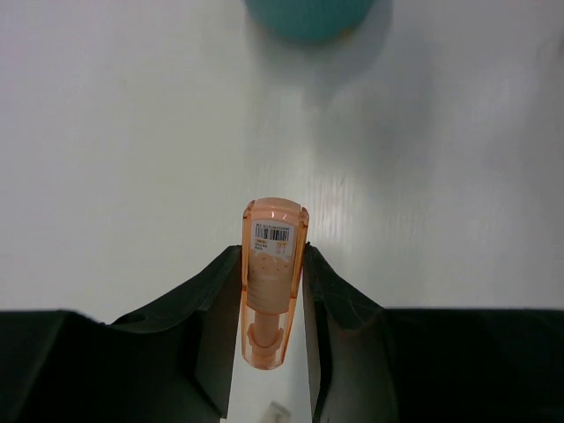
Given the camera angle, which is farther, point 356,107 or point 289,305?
point 356,107

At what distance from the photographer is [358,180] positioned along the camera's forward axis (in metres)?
0.334

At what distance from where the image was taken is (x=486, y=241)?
0.305 metres

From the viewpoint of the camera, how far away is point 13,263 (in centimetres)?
39.0

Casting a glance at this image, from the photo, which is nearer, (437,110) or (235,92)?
(437,110)

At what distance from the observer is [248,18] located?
15.00 inches

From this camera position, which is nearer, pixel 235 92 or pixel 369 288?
pixel 369 288

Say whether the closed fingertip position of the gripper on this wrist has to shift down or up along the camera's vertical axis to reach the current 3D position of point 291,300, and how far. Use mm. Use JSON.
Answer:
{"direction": "down", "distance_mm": 19}

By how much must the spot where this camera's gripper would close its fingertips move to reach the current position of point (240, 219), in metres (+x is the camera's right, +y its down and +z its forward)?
(-0.039, -0.011, 0.199)

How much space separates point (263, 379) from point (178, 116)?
28.5 centimetres

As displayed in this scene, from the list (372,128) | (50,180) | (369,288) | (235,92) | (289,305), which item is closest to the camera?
(289,305)

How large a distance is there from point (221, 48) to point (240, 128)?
98 millimetres

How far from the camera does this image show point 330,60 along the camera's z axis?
356 millimetres

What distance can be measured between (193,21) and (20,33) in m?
0.236

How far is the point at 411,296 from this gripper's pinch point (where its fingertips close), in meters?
0.209

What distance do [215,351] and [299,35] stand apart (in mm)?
311

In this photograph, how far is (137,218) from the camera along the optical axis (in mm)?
369

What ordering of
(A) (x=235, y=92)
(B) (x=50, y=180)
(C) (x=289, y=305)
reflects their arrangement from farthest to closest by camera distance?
(B) (x=50, y=180)
(A) (x=235, y=92)
(C) (x=289, y=305)

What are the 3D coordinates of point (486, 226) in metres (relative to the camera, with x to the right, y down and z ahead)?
(0.180, 0.013, 0.307)

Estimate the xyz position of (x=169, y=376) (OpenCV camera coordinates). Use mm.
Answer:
(-19, 27, 57)

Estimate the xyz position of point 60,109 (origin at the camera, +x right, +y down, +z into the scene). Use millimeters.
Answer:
(-269, -122, 409)

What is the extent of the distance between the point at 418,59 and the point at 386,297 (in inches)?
9.21

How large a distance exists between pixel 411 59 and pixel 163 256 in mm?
321

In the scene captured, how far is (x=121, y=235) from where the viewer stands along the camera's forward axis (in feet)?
1.214

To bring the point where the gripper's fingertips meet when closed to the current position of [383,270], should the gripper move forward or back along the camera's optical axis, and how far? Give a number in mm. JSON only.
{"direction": "forward", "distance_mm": 168}

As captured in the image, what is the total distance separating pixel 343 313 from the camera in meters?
0.077

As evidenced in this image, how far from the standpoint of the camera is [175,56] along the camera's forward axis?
1.281 ft
